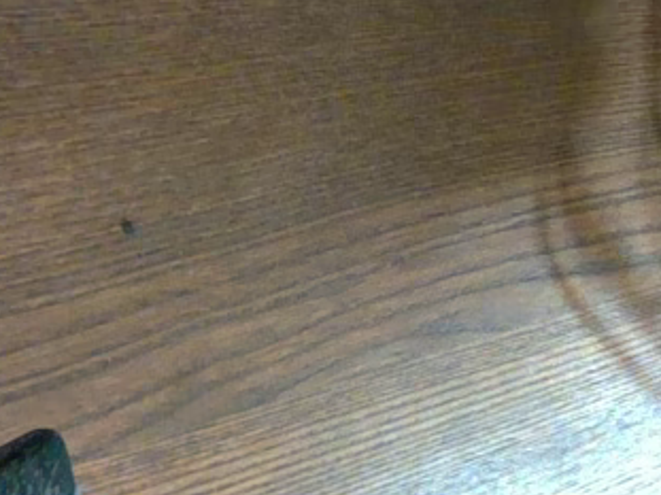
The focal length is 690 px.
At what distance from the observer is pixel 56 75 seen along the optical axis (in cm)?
15.2

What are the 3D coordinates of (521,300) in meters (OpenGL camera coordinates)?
(0.055, -0.015, -0.195)

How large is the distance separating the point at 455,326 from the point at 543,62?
81 millimetres

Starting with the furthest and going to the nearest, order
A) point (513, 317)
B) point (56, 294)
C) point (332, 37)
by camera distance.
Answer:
point (513, 317), point (332, 37), point (56, 294)

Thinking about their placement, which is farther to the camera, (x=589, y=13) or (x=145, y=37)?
(x=589, y=13)

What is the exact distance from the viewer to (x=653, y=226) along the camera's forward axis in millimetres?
213

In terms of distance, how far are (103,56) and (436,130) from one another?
0.273ft

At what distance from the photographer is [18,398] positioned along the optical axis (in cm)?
15.1

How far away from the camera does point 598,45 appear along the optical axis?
0.203 metres

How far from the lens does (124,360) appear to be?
0.518ft

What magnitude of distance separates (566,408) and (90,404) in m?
0.131

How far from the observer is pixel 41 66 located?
5.92 inches

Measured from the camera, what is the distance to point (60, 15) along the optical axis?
0.497ft

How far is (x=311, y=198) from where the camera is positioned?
17.2 cm

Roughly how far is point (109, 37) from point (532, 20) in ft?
0.378

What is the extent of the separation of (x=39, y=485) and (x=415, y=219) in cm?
11.4

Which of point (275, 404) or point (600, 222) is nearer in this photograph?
point (275, 404)

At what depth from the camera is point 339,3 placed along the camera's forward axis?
0.173 meters

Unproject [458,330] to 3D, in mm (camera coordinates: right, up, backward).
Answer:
(35, -23, -188)

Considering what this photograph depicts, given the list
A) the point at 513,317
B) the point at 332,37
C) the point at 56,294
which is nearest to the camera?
the point at 56,294

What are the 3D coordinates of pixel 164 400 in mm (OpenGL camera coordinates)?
(-36, -34, -161)

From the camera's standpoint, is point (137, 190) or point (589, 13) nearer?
point (137, 190)

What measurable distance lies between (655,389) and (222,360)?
141 millimetres
